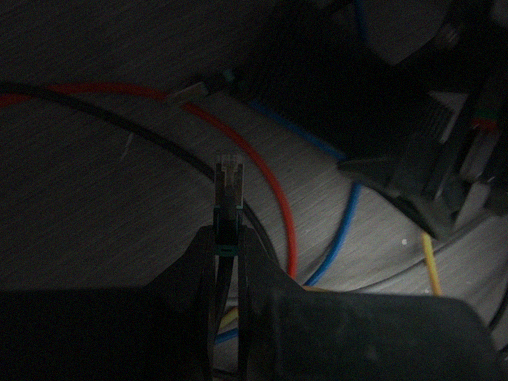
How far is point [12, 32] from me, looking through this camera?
roughly 0.177 meters
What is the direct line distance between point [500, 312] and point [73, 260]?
roughly 0.395 meters
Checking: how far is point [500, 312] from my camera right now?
roughly 0.355 meters
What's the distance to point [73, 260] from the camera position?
roughly 0.215 meters
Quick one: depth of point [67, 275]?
roughly 0.216 meters
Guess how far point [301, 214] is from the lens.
roughly 0.265 meters
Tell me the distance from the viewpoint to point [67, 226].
roughly 0.209 meters
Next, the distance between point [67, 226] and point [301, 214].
roughly 0.164 meters
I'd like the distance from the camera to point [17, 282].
roughly 0.206 meters
